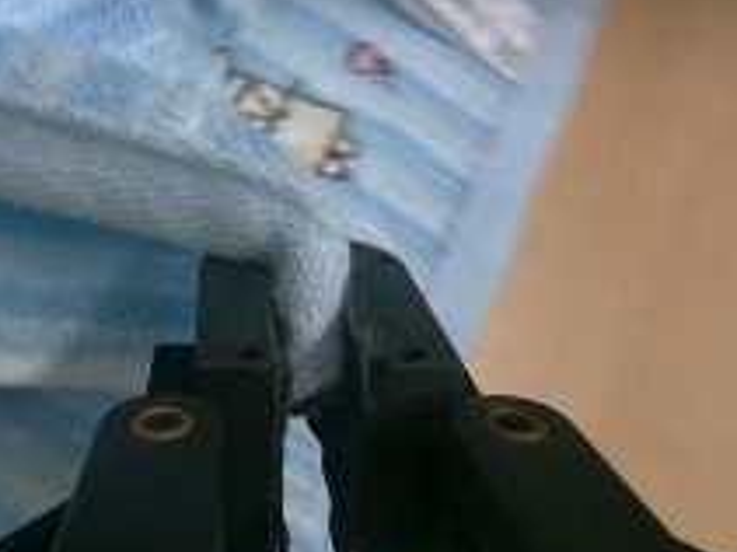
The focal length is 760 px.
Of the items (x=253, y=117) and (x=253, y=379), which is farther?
(x=253, y=117)

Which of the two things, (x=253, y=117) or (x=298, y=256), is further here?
(x=253, y=117)

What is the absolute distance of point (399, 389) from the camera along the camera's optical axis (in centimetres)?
8.0

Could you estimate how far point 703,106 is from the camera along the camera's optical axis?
244 mm

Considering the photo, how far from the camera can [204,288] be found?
93 mm

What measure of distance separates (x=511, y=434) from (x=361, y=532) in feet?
0.065

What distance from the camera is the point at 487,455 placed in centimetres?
7.1

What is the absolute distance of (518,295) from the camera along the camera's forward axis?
187 millimetres

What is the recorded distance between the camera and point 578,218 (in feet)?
0.672

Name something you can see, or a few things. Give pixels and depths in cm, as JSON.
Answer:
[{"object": "folded towel hem", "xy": [319, 288], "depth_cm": 9.8}]

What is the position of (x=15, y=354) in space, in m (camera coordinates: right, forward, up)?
(-0.051, 0.103, -0.011)

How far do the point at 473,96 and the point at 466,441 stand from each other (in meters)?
0.147

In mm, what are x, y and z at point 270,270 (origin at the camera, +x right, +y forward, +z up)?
(-13, 100, 1)

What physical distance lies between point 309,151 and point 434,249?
37 mm

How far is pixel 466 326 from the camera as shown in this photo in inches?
6.96

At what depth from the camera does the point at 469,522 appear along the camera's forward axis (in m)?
0.070

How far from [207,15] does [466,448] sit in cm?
14.1

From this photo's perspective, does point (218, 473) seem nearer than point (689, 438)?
Yes
